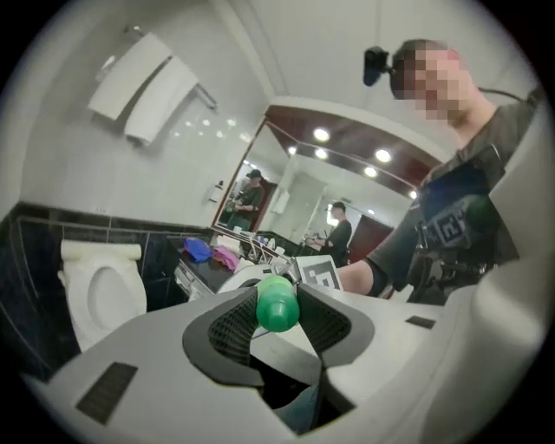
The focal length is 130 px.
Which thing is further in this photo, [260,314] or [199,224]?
[199,224]

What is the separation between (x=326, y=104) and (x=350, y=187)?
1.583m

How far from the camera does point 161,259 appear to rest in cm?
70.3

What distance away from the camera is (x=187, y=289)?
60.3 cm

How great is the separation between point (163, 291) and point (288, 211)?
7.073ft

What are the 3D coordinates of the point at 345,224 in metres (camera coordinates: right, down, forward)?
(1.162, 0.089, 1.991)

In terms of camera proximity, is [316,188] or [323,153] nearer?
[323,153]

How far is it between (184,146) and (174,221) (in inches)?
18.05

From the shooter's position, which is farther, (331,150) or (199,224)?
(331,150)

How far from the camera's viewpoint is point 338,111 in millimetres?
731

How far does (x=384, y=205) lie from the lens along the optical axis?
179.9cm

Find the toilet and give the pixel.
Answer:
(100, 296)

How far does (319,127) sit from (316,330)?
3.775 feet

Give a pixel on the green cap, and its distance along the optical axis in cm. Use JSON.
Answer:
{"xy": [277, 306], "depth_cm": 8.1}

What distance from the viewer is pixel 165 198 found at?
0.608 metres

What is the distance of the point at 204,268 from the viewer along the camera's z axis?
0.635m

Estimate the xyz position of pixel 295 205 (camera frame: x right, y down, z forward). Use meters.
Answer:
(0.395, -0.242, 2.448)

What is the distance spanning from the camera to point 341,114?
73.0cm

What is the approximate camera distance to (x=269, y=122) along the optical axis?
1033 millimetres
